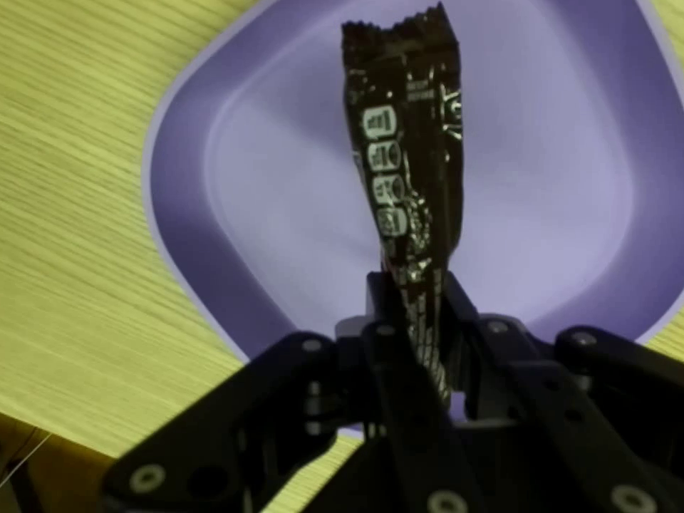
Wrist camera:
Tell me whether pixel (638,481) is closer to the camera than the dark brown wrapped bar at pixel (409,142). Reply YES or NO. YES
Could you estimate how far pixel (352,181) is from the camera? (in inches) 8.4 in
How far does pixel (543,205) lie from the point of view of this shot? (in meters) 0.216 m
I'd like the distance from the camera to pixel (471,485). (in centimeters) 7.3 cm
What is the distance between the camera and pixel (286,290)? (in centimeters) 23.5 cm
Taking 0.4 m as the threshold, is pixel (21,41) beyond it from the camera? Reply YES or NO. NO
